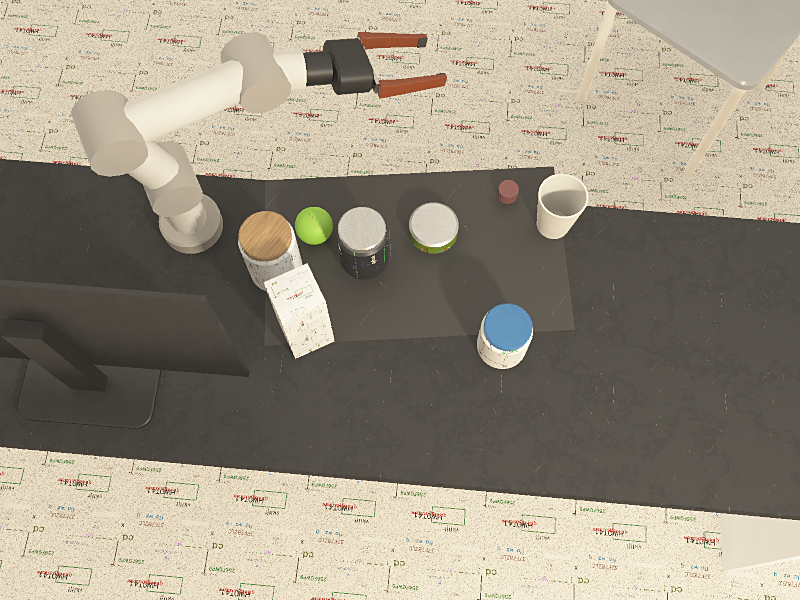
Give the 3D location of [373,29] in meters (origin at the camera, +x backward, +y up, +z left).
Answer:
(-2.718, 0.832, 0.082)

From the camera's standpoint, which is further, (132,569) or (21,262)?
(132,569)

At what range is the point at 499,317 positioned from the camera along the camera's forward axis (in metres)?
1.38

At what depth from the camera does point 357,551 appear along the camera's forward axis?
7.112ft

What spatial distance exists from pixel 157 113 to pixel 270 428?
520 millimetres

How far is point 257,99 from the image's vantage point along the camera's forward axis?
1.30 meters

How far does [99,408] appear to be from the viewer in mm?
1421

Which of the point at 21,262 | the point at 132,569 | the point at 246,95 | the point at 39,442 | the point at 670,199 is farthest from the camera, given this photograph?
the point at 670,199

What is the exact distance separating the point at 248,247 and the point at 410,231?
0.947ft

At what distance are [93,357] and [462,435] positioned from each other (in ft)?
1.92

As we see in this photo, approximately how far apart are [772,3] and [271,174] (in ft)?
4.56

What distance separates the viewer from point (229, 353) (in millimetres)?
1259

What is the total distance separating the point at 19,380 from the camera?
144.8cm

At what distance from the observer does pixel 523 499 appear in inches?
87.07

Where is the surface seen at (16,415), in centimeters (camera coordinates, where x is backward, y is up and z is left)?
(-142.7, -18.7, 62.0)

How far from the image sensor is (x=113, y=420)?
141.4 centimetres

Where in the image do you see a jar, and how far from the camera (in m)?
[504, 336], 1.363 m

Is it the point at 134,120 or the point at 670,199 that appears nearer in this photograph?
the point at 134,120
